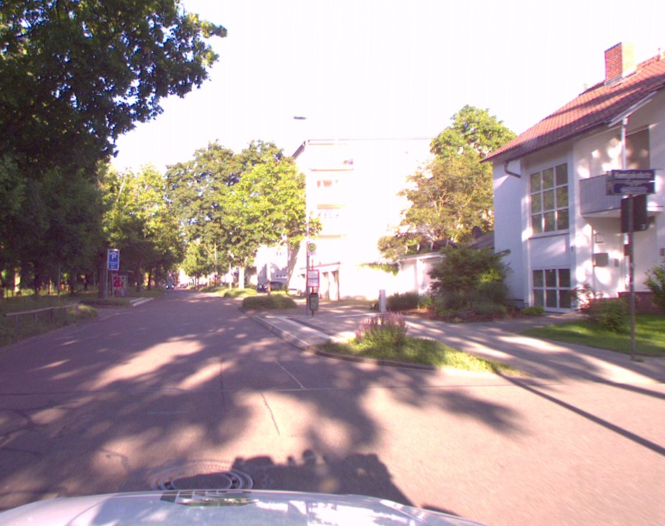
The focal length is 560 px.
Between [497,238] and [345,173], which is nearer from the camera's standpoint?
[497,238]

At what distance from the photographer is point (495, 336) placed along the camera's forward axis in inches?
554

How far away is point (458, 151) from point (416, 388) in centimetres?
4032

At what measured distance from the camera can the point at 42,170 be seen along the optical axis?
15.0 m

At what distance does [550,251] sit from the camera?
20.7 metres

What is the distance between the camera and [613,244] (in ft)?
64.3

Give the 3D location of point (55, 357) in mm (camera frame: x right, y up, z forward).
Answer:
(-5716, -1932, 10455)

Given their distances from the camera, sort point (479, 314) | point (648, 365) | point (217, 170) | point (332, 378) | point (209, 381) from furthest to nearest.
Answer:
1. point (217, 170)
2. point (479, 314)
3. point (648, 365)
4. point (332, 378)
5. point (209, 381)

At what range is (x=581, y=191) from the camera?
19.3m

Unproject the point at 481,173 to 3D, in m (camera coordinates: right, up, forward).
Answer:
(9.74, 6.11, 43.00)

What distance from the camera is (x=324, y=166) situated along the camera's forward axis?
182ft

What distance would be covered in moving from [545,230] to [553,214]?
125cm

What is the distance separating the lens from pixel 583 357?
36.3 ft

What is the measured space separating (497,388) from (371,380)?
1.69 meters

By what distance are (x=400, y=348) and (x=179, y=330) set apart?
26.9 ft

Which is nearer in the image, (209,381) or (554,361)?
(209,381)

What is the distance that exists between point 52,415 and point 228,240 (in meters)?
49.1

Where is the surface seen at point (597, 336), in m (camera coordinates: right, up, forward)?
(5.31, -1.56, 13.38)

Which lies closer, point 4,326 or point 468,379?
point 468,379

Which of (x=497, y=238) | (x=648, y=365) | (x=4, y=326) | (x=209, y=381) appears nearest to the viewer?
(x=209, y=381)

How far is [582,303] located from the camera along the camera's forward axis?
51.7 ft

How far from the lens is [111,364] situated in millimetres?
9468

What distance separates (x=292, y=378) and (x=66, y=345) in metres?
7.27
